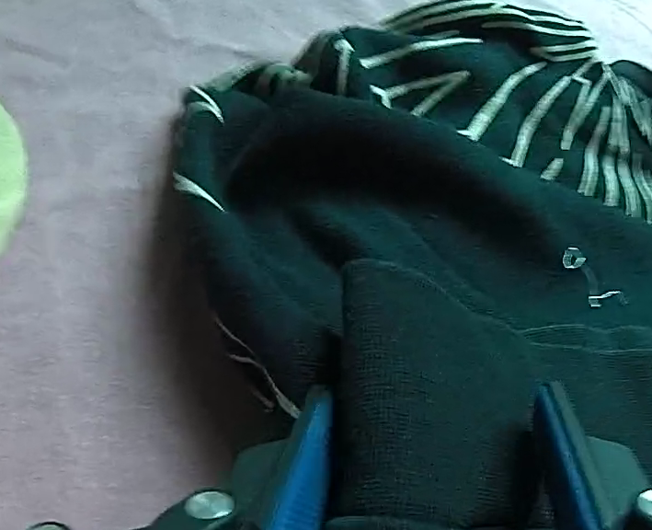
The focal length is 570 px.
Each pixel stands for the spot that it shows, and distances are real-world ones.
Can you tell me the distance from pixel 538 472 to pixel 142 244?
0.386 ft

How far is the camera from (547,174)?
0.196 m

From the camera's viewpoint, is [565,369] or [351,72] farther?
[351,72]

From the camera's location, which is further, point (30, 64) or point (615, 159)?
point (615, 159)

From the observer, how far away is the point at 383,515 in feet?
0.299

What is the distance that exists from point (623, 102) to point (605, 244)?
85mm

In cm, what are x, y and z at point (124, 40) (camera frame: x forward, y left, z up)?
(19.4, 7.9, 8.2)

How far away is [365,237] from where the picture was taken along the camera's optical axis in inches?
6.02

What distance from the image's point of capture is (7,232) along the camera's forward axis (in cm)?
14.6

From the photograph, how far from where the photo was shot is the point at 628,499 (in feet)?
0.237

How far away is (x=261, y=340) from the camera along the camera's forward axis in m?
0.124

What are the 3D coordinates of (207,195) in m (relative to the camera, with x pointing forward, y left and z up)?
(0.146, 0.031, 0.018)

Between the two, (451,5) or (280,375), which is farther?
(451,5)

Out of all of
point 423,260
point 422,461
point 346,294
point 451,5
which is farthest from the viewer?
point 451,5

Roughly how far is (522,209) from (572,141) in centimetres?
6.4

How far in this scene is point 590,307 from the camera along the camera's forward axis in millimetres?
167

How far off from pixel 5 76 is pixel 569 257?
0.202 m

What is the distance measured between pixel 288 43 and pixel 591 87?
12.6cm

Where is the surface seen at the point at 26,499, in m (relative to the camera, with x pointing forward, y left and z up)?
(0.114, 0.074, -0.054)

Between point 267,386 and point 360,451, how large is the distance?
1.49 inches

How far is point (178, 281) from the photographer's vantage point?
0.504 ft

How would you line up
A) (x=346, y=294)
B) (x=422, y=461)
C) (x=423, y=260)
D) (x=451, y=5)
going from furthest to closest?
(x=451, y=5) → (x=423, y=260) → (x=346, y=294) → (x=422, y=461)

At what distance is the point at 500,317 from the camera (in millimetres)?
155
